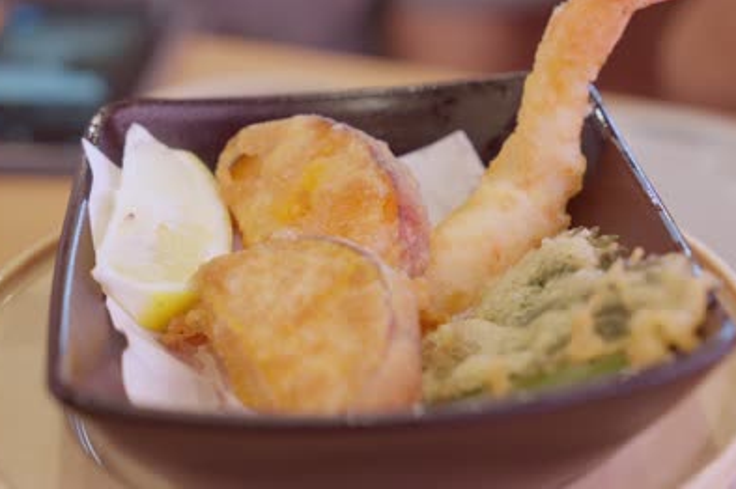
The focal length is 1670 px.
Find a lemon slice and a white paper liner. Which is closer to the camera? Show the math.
Lemon slice: pixel (159, 230), depth: about 43.5 cm
White paper liner: pixel (206, 379), depth: about 39.4 cm
Comparison: 39.4 < 43.5
Answer: white paper liner
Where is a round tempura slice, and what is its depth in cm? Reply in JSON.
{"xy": [312, 327], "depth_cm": 37.0}
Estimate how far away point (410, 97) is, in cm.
47.3
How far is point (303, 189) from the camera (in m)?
0.434
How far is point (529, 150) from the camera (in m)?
0.432
